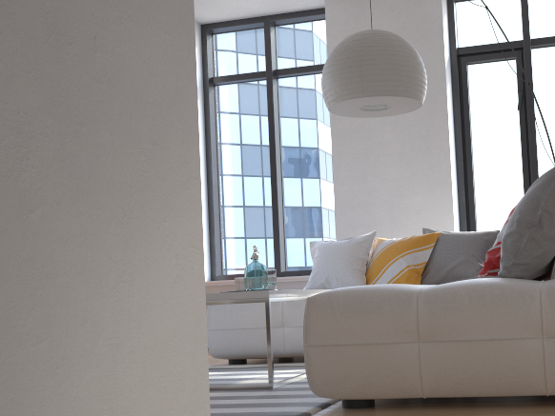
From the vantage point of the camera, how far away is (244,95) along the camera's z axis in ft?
26.2

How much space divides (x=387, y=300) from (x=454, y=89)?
4668 mm

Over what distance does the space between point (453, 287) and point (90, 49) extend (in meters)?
2.07

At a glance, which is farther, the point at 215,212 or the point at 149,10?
the point at 215,212

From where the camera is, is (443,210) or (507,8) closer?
(443,210)

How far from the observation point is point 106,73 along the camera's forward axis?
101 cm

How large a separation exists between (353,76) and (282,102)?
132 inches

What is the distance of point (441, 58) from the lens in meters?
6.92

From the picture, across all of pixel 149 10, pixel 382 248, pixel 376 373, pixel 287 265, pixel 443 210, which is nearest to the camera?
pixel 149 10

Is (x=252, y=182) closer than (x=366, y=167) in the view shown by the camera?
No

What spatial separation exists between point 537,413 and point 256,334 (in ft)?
9.42

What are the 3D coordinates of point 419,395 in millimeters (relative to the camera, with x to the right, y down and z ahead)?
(480, 638, 2817)

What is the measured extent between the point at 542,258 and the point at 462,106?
4373 mm

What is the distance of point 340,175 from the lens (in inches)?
280

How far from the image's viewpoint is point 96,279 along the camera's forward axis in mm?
951

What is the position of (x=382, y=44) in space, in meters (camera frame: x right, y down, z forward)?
(0.57, -0.88, 4.57)

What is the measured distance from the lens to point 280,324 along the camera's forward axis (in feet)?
17.2

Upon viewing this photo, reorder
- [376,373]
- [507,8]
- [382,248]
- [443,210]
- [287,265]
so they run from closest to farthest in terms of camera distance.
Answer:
[376,373] < [382,248] < [443,210] < [507,8] < [287,265]

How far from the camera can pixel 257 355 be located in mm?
5305

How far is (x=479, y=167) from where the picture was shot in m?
7.19

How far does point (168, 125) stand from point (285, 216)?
660 cm

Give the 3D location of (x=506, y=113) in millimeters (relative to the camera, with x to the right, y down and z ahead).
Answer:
(1964, -812, 7152)

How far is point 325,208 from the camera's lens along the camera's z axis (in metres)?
7.62
